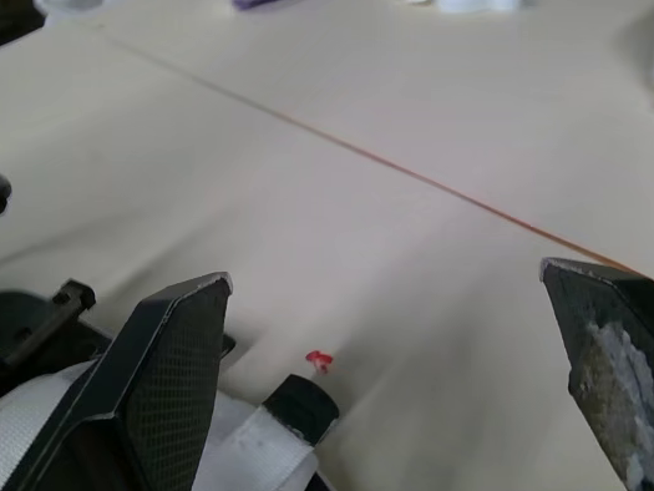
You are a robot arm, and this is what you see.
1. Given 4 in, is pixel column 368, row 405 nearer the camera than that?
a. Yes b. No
b
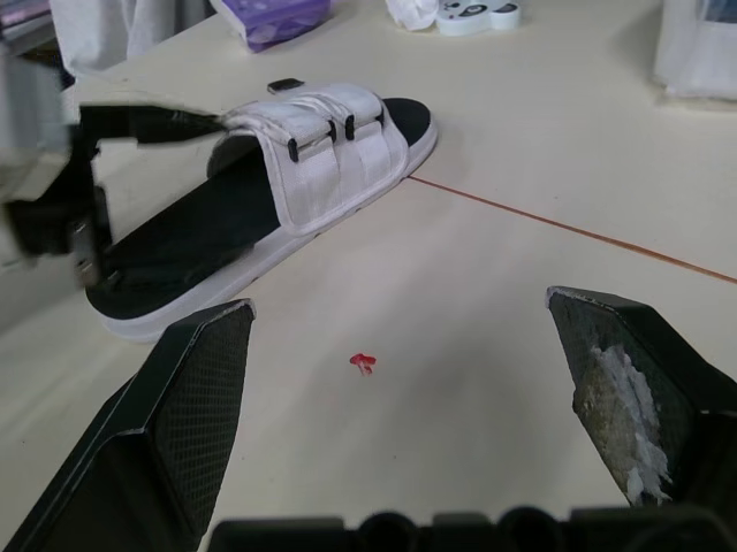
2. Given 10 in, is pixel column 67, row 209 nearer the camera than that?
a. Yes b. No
a
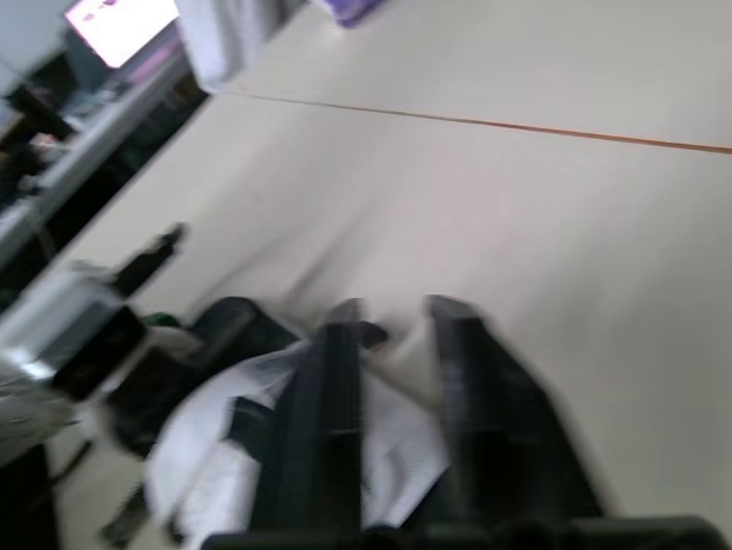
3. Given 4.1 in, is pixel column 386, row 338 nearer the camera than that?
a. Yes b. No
b
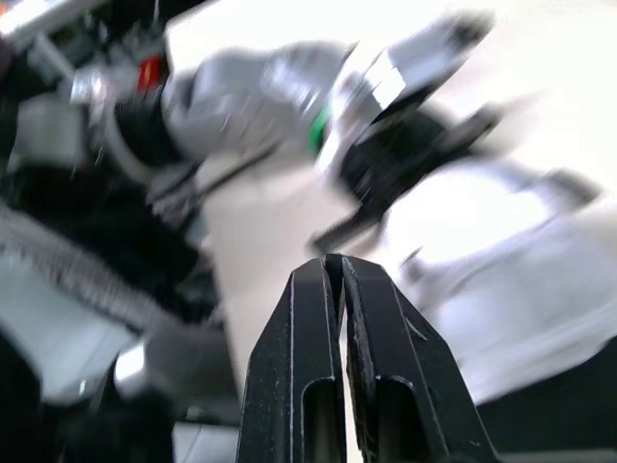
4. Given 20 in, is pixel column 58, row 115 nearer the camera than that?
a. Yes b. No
a
